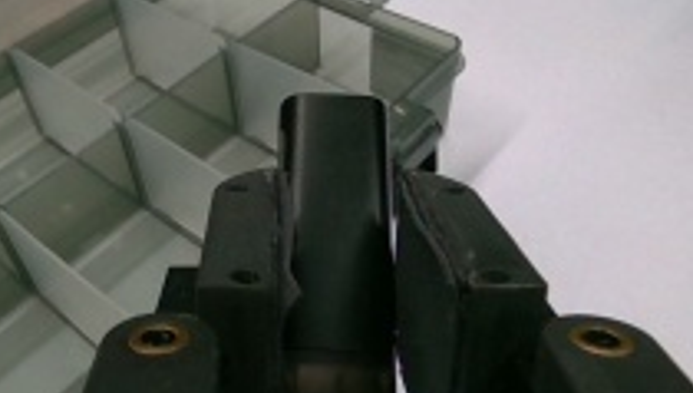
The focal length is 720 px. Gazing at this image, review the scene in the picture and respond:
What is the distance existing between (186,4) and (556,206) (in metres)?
0.174

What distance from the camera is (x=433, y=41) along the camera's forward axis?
9.87 inches

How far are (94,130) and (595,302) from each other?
0.561ft

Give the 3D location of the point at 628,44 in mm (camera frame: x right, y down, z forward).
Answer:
(118, -63, 314)

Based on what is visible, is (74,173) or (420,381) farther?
(74,173)

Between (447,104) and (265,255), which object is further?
(447,104)

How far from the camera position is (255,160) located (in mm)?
266

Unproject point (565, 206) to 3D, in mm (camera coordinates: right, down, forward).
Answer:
(74, 4, 250)

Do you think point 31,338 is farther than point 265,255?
Yes

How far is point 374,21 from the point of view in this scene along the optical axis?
0.265 m

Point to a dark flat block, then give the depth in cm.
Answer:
(341, 269), 9.3 cm

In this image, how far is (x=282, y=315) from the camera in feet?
0.289

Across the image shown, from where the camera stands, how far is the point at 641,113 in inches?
11.17

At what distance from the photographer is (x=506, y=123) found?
0.280 metres

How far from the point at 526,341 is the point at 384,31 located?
0.201 meters

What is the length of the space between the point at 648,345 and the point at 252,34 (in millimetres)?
203

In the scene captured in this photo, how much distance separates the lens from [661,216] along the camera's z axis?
0.811 feet

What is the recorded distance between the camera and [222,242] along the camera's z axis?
82mm
